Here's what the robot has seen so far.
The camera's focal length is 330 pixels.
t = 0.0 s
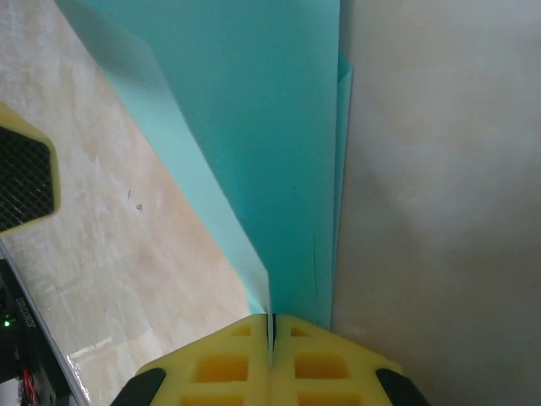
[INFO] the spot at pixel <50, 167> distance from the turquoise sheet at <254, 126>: 4.7 centimetres
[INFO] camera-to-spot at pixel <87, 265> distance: 19.7 centimetres
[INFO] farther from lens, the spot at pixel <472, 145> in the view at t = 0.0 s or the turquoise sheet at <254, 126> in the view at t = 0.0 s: The turquoise sheet at <254, 126> in the view at t = 0.0 s
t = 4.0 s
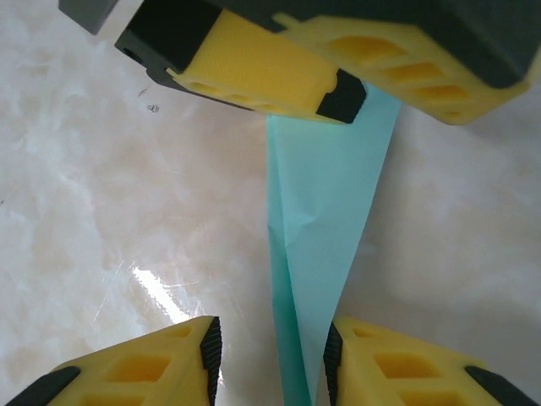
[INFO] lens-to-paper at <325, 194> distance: 11.9 centimetres
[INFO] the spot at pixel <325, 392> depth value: 10.7 centimetres
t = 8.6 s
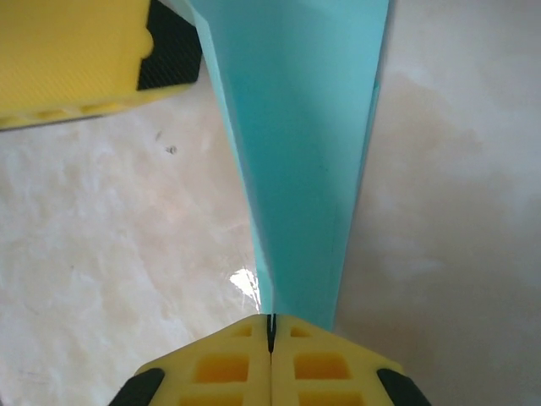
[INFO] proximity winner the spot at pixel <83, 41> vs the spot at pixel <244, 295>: The spot at pixel <83, 41>
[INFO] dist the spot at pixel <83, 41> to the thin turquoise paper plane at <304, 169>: 6.9 centimetres
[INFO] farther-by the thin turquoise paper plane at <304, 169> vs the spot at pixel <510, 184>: 2.3 centimetres
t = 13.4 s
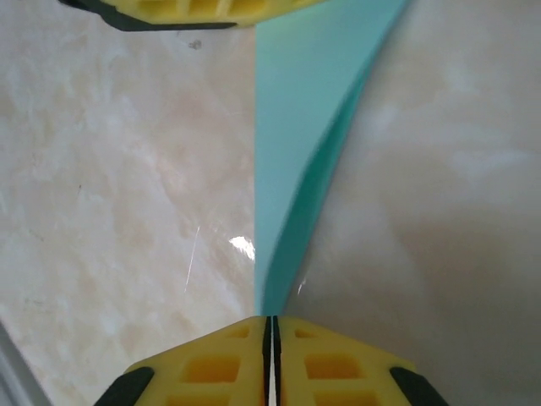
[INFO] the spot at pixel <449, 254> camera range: 8.3 centimetres
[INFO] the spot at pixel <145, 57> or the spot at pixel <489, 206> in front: The spot at pixel <489, 206>
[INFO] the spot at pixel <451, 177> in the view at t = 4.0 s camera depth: 11.1 centimetres
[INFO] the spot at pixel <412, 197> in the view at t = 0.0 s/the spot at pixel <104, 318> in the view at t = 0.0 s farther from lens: The spot at pixel <104, 318> in the view at t = 0.0 s
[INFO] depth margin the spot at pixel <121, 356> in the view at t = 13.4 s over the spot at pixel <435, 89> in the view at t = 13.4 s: 5.3 centimetres
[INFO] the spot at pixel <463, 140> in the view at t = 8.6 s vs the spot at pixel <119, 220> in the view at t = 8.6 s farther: The spot at pixel <119, 220> in the view at t = 8.6 s
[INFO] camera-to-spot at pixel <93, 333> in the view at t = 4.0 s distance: 12.8 centimetres
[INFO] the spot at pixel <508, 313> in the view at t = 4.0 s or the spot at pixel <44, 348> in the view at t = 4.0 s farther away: The spot at pixel <44, 348> in the view at t = 4.0 s
